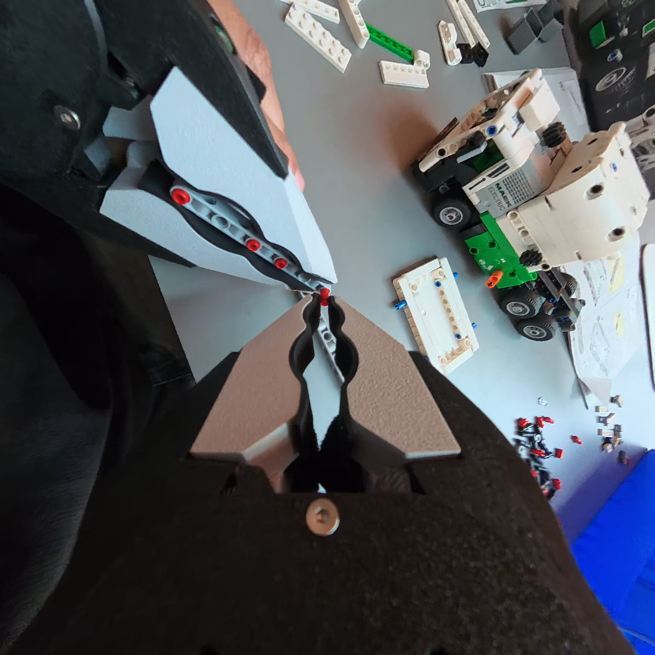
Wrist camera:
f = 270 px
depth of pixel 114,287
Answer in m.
0.249m

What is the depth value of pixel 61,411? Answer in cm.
15.8cm

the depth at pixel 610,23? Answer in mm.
307mm

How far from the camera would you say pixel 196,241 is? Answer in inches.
4.7in

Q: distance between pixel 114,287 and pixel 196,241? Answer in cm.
18.8cm

